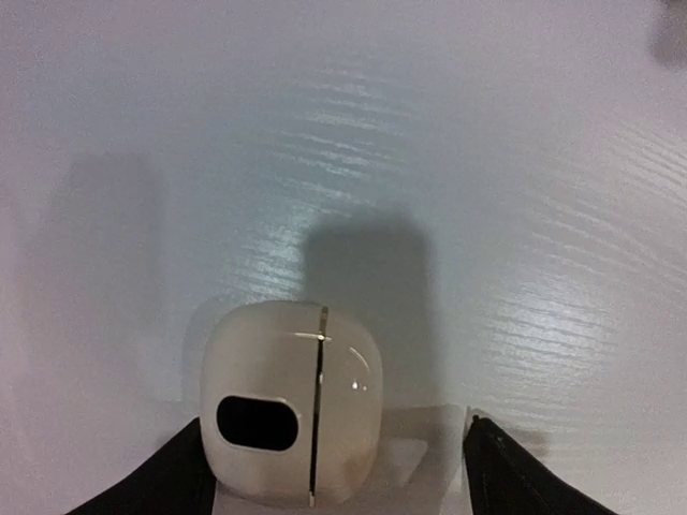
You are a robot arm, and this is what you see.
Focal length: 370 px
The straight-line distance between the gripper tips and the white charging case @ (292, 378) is 3.1 cm.
